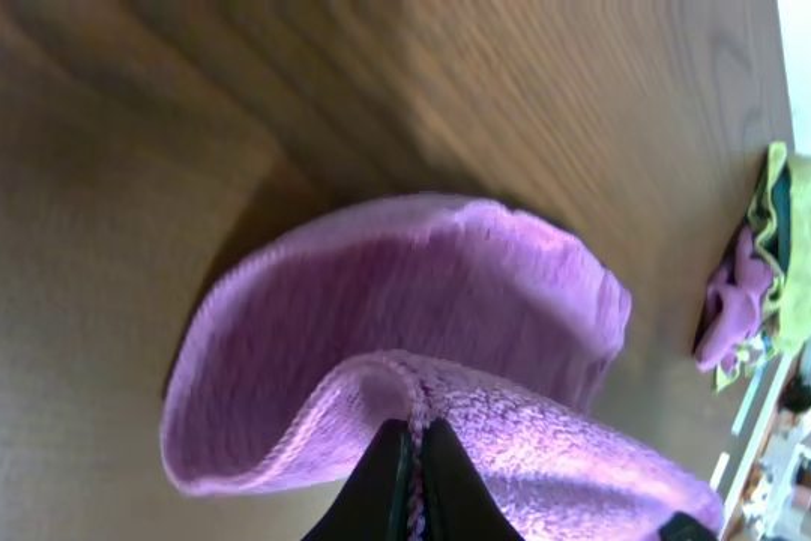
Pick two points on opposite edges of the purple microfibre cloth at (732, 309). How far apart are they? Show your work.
Actual size ≈ 13.7 cm
Edges: (717, 363), (753, 238)
Size in pixels = sqrt((753 - 717)^2 + (363 - 238)^2) = 130 px
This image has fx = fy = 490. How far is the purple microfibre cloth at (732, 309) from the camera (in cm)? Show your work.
Depth = focal length * actual size / size in pixels = 490 * 13.7 / 130 = 51.6 cm
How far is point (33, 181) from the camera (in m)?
0.114
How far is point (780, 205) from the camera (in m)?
0.510
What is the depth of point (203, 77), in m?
0.132
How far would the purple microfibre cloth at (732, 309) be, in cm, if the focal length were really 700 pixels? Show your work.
Depth = focal length * actual size / size in pixels = 700 * 13.7 / 130 = 73.8 cm
